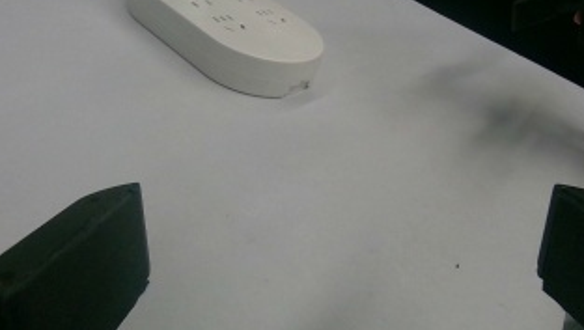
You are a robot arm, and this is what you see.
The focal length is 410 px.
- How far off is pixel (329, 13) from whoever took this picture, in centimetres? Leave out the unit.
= 44.7
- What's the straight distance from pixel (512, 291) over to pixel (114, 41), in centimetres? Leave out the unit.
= 30.1
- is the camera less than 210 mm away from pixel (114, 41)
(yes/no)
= No.
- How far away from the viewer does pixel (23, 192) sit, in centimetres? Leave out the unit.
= 18.3
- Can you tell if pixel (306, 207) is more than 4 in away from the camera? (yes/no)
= Yes.
